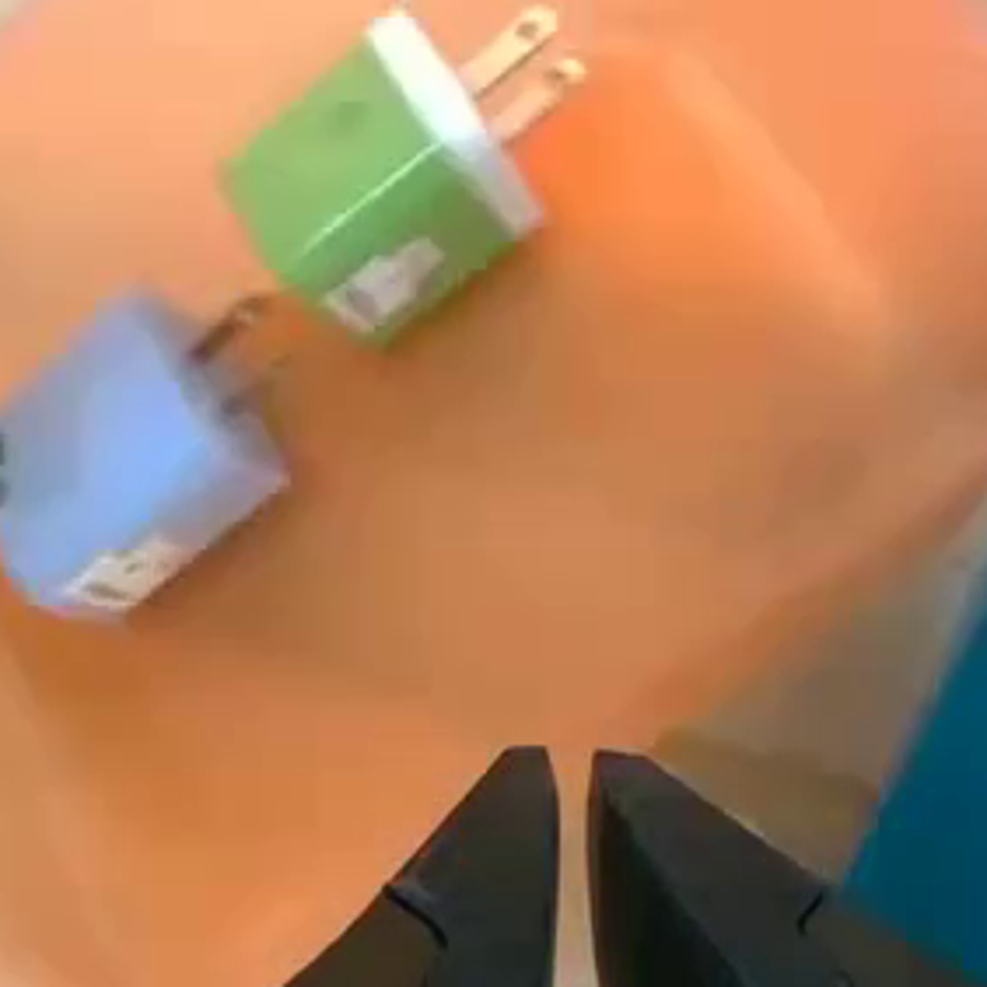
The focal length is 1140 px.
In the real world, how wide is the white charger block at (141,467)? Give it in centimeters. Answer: 4.8 cm
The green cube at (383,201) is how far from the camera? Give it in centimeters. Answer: 17.3 cm
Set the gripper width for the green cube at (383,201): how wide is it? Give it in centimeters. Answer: 3.8 cm
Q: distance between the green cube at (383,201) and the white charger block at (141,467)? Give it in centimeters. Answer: 5.8 cm
